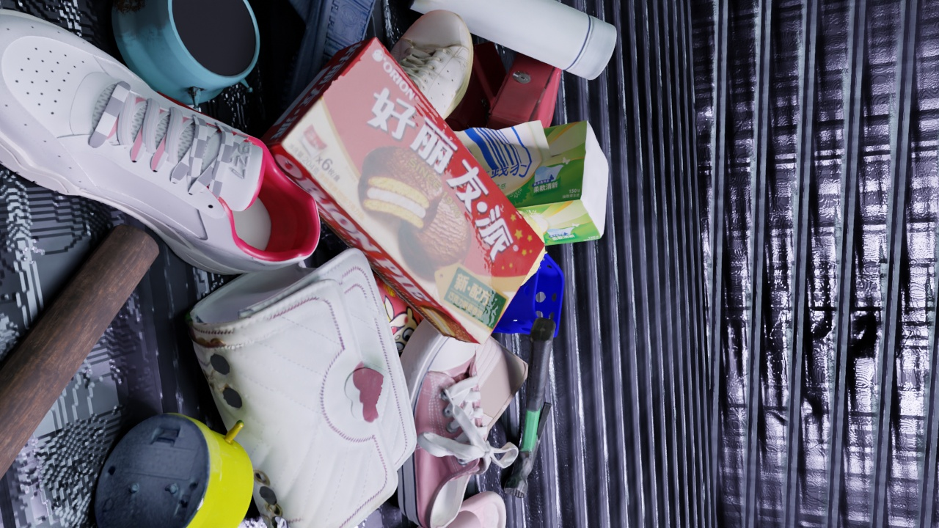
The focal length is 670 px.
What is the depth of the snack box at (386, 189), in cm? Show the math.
Endpoints: (310, 83), (504, 311)
True size: about 24.1 cm
Size in pixels = sqrt((504 - 310)^2 + (311 - 83)^2) = 299 px
Depth = focal length * true size / size in pixels = 670 * 24.1 / 299 = 54.0 cm
